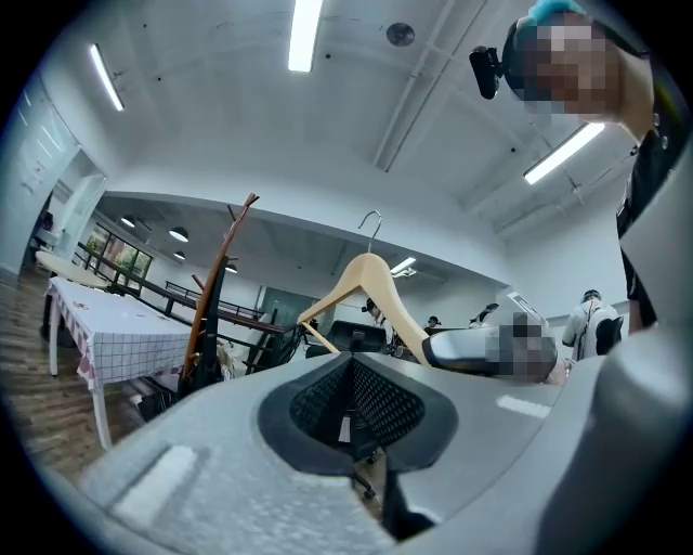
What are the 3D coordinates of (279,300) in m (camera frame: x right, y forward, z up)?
(-2.560, 5.743, -0.978)

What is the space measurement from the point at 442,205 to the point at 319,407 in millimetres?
2878

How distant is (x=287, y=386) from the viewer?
0.206ft

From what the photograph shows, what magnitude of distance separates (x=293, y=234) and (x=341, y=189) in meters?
2.606

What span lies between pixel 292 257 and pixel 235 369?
4923 millimetres

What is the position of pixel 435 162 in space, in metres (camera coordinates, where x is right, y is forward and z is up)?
(1.237, 1.897, 1.604)

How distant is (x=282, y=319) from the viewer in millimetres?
5653

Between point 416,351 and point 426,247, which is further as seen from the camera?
point 426,247

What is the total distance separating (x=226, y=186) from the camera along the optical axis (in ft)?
5.262

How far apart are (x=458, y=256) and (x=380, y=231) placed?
120.6cm

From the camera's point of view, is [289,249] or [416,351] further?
[289,249]

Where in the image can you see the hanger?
[363,285]

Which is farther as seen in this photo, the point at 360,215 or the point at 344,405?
the point at 360,215

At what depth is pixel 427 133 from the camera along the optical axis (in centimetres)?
157.2

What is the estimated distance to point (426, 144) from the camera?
1707 millimetres

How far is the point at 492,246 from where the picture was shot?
2.315 m

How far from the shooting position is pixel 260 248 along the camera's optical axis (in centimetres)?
502.9

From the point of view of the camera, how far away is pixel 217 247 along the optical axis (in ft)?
16.266
